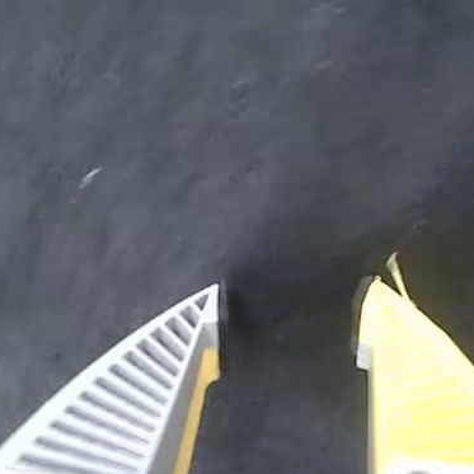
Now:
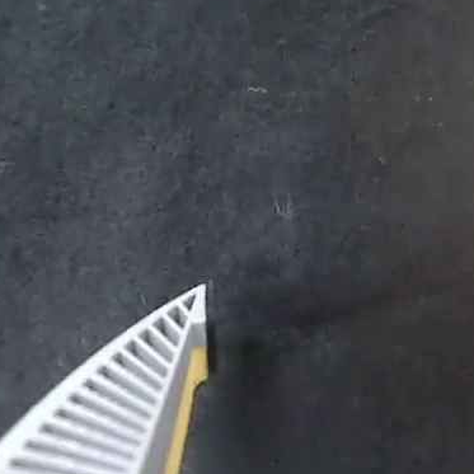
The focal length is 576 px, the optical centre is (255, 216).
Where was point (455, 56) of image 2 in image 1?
out of view
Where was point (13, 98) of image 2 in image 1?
[428, 139]
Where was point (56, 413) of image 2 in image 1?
on the gripper
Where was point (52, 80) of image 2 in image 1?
out of view
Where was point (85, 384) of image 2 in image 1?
on the gripper
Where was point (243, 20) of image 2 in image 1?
out of view
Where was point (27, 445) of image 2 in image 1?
on the gripper
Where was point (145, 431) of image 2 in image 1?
on the gripper
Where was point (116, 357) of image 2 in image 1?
on the gripper
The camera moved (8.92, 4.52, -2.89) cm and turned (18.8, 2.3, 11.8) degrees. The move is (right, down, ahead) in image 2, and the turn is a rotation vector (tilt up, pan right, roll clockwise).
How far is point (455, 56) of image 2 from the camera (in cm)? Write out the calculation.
Same point in image 1: out of view, so can't triangulate
Depth ≈ 13.8 cm
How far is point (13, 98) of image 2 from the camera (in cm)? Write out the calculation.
Same point in image 1: (428, 139)
Lens distortion: small
With the camera's turn undone = (428, 139) rotated by (-18.8, -2.3, -11.8) degrees = (403, 297)
Disparity in x = 403 − 13 = 390 px
Pixels from centre = 403 − 255 = 148 px
Depth = (focal length × move right − pixels from centre × move ahead) / disparity = (576 × 8.92 − 148 × (-2.89)) / 390 = (5137.92 − (-427.72)) / 390 = 5565.64 / 390 = 14.3 cm
